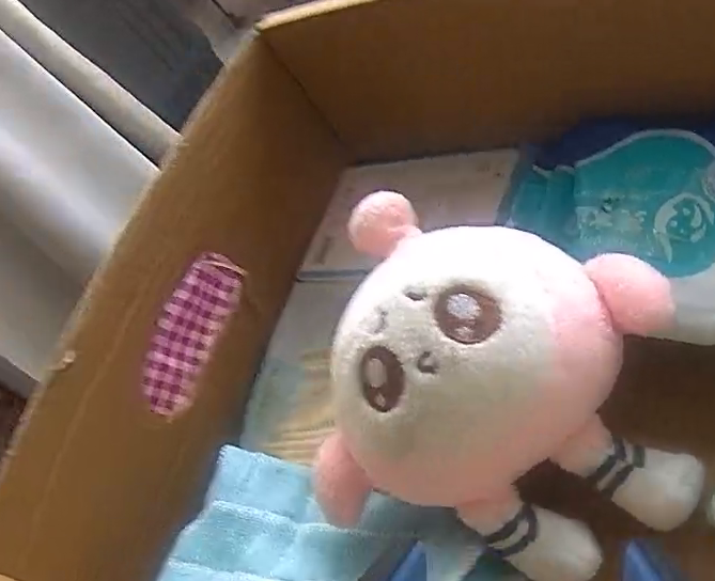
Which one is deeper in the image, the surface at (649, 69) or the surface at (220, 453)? the surface at (220, 453)
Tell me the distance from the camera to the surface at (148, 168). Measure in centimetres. 130 cm
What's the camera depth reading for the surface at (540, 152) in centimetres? 35 cm
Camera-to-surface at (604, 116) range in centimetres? 32 cm
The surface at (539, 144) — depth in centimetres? 35 cm
